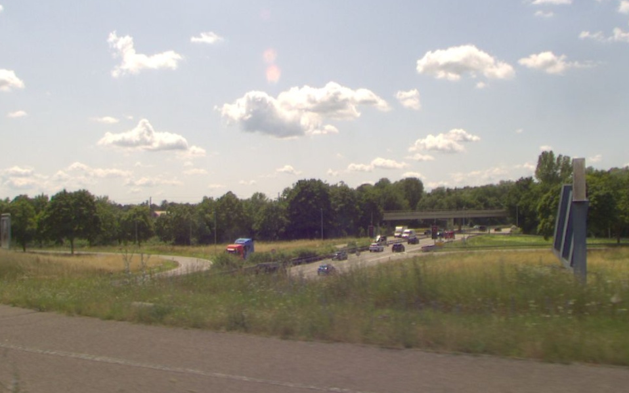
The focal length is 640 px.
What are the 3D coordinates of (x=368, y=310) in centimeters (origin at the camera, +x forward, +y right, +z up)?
(857, 72, -146)

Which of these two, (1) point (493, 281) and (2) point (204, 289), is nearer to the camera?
(1) point (493, 281)

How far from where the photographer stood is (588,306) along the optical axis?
27.5 ft

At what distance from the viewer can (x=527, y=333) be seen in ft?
21.3

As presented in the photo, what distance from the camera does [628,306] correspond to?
327 inches

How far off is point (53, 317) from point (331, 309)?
382 cm

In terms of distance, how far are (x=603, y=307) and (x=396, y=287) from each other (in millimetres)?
2743

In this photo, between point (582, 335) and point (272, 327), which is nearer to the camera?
point (582, 335)

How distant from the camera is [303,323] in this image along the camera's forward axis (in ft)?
24.7

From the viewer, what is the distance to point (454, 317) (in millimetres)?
8371

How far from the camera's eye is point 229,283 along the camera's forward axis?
11.4 metres

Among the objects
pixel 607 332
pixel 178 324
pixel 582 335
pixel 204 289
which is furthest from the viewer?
pixel 204 289

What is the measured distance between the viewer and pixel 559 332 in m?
6.43

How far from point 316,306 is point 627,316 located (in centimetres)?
390

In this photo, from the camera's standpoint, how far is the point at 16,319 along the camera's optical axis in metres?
8.55

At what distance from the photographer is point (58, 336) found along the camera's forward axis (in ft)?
24.4

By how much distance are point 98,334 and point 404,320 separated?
3652 mm

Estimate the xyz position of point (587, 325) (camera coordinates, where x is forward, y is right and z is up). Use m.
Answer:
(7.44, 3.14, -1.42)

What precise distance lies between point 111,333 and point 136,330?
0.30 m

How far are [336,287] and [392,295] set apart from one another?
99cm

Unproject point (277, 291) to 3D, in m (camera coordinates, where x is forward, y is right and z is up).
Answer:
(10.10, -0.59, -1.44)

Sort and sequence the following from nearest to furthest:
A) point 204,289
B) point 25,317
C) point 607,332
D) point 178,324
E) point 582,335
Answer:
point 582,335 < point 607,332 < point 178,324 < point 25,317 < point 204,289

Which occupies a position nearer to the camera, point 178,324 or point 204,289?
point 178,324
